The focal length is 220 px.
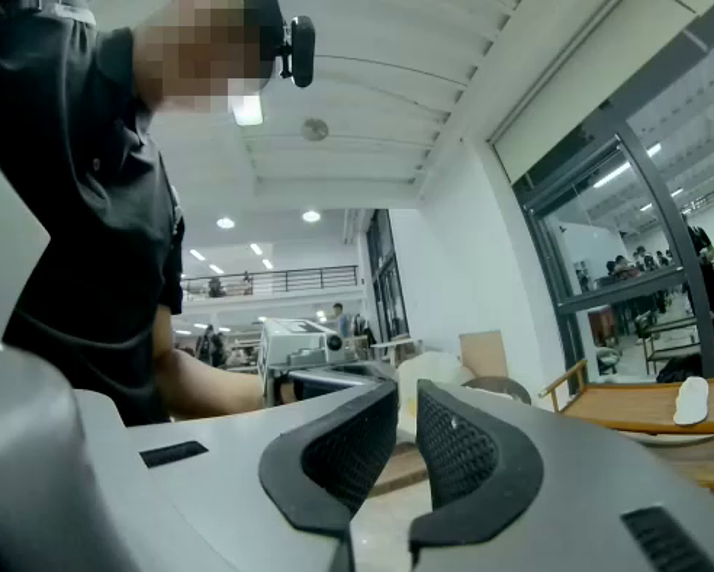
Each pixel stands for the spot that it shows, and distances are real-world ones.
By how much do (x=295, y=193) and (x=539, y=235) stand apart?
238.2 cm

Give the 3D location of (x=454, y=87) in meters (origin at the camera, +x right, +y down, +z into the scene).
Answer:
(0.715, -1.623, 1.262)

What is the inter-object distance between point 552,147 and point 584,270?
2.820 ft

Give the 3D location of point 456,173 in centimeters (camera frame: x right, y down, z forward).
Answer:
(88.6, -105.1, 172.7)

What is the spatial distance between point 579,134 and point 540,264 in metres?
0.926

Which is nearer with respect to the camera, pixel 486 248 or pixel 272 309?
pixel 486 248

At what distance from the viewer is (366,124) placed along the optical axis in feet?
5.466

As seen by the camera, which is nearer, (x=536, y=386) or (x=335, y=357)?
(x=335, y=357)

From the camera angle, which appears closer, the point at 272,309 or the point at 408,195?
the point at 408,195

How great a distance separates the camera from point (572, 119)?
701mm

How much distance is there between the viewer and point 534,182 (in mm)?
1148

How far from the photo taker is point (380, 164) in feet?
7.240

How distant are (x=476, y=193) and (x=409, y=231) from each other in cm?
146.0

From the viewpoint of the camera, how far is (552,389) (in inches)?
22.96

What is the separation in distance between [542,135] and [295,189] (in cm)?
237.2

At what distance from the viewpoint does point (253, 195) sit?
226.3cm

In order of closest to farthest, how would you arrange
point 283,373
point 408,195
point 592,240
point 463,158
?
point 283,373, point 592,240, point 463,158, point 408,195

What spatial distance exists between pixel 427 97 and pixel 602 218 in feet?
5.272

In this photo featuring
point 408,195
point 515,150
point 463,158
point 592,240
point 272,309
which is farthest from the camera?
point 272,309

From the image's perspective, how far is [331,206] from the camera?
2.443 m

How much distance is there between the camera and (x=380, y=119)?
162.1 cm

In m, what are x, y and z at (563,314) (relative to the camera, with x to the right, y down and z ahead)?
(1.374, 0.214, 1.065)

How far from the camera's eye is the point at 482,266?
154.2 centimetres
